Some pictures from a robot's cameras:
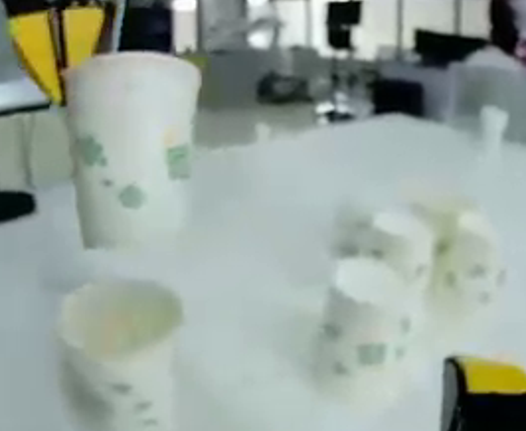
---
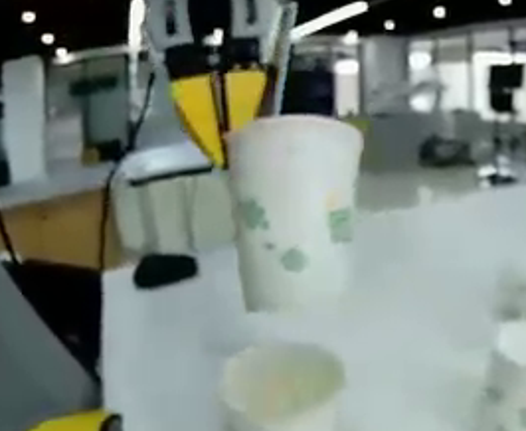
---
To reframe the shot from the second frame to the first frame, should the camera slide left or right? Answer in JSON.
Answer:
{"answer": "right"}
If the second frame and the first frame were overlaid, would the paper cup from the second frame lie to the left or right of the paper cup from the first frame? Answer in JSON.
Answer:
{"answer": "right"}
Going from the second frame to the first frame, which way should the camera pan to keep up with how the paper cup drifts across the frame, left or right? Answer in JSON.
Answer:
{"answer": "left"}
